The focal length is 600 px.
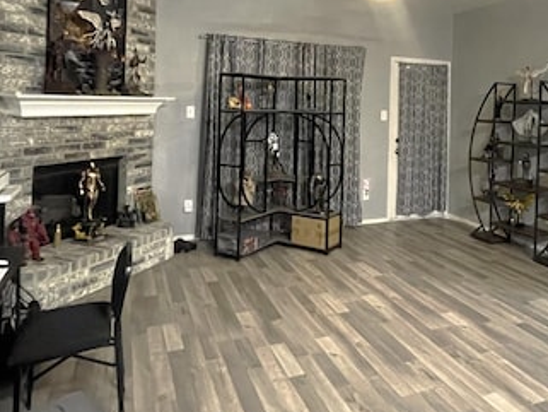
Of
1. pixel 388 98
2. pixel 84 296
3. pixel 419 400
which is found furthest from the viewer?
pixel 388 98

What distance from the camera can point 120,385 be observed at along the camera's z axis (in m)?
2.72

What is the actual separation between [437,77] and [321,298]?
4091mm

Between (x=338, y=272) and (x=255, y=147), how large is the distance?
6.16 feet

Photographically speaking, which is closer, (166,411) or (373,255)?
(166,411)

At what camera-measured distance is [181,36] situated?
20.6ft

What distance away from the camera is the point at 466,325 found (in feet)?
12.5

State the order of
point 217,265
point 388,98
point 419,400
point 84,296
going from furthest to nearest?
1. point 388,98
2. point 217,265
3. point 84,296
4. point 419,400

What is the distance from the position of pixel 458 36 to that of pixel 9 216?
5.43 metres

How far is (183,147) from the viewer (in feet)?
21.0

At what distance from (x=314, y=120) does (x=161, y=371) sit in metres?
3.95

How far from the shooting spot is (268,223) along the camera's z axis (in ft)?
21.7

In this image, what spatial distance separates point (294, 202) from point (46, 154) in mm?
2655

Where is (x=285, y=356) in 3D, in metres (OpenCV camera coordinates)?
(0.08, 0.85, 3.45)

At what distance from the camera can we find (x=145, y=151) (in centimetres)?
599

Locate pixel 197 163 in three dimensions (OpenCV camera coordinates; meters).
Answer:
(-0.77, -0.44, 6.44)

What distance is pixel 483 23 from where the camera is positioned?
6.71 metres

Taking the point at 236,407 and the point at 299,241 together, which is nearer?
the point at 236,407

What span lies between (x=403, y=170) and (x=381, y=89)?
103 cm

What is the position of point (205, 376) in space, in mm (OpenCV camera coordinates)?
(-344, 891, 3227)

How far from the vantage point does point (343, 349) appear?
138 inches

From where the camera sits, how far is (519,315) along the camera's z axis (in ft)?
13.0

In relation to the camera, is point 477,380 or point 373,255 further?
point 373,255
